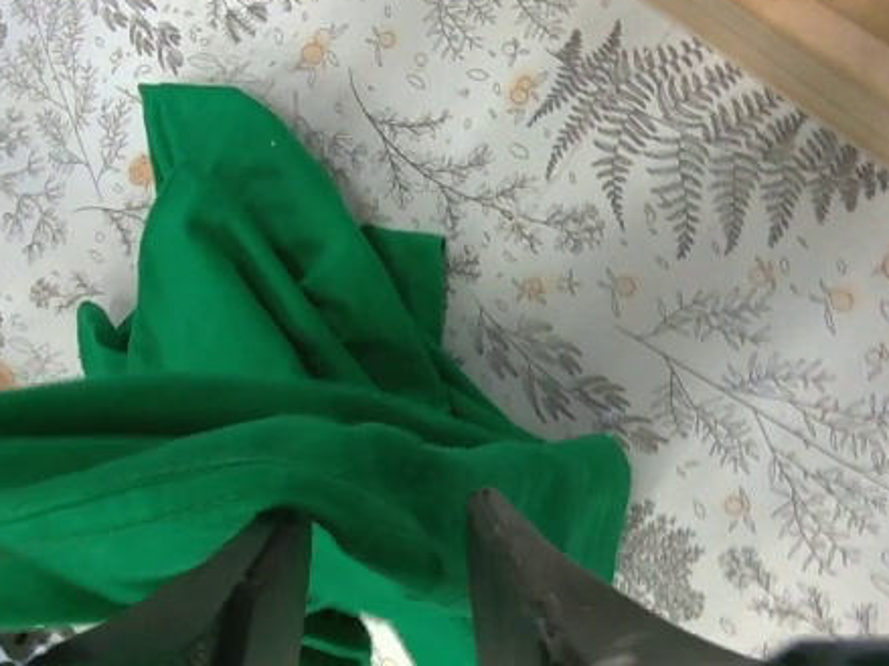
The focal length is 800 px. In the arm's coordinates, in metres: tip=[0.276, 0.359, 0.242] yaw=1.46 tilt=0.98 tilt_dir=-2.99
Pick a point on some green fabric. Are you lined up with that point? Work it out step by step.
Green fabric: at (314, 365)
Going straight down, the gripper lands at: (388, 498)
Error right in the picture ≈ -0.109 m
Error up in the picture ≈ 0.045 m
Picture right, in the arm's axes = (cos(yaw), sin(yaw)) = (cos(1.46), sin(1.46)) = (0.111, 0.994)
Picture up, in the arm's axes = (-sin(yaw), cos(yaw)) = (-0.994, 0.111)
Move = error right · picture right + error up · picture up = -0.109 · (0.111, 0.994) + 0.045 · (-0.994, 0.111) = (-0.057, -0.103) m
Goal = tip + move = (0.276, 0.359) + (-0.057, -0.103) = (0.219, 0.256) m
Length of the move = √((-0.057)² + (-0.103)²) = 0.118 m
Lined up (within 0.02 m)? 0.118 ≥ 0.02, so no
